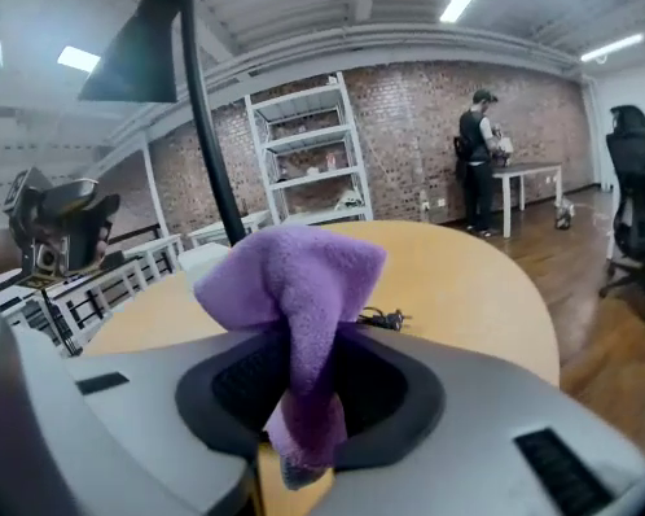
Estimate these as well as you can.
Estimate the real-world distance between the spot at x=468, y=114 and the spot at x=240, y=101.
9.2 feet.
Say the depth of the spot at x=254, y=82.
6.0 feet.
the depth at the spot at x=468, y=114?
4.6 feet.
Please tell me whether the spot at x=289, y=135 or the spot at x=170, y=293 is farther from the camera.
The spot at x=289, y=135.
Given 3.3 feet, is the spot at x=339, y=87 nearer the camera than that?
No.
